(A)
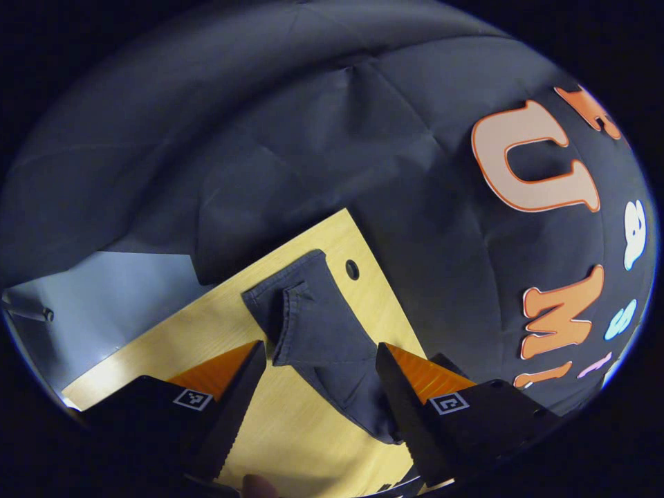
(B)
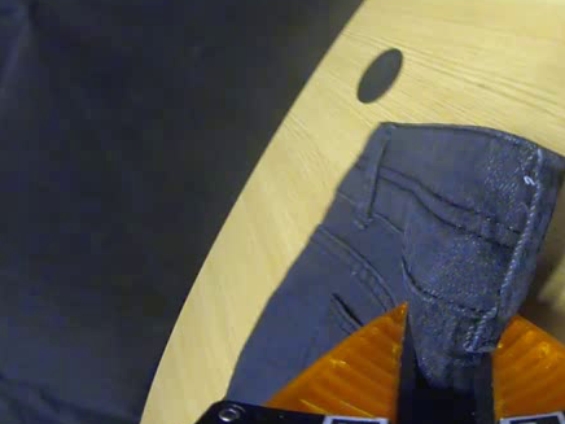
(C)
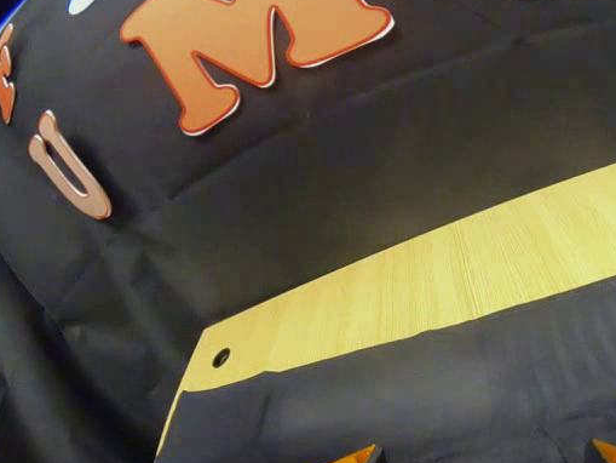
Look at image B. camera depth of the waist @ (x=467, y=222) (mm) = 139
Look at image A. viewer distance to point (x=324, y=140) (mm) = 529
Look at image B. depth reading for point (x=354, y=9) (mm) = 404
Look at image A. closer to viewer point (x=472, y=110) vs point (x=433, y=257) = point (x=472, y=110)
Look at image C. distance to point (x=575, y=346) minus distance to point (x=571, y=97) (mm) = -173
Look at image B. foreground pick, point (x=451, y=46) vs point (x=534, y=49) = point (x=534, y=49)
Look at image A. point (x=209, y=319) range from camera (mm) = 239
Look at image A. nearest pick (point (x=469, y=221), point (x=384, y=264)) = point (x=469, y=221)
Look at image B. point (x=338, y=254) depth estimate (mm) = 230
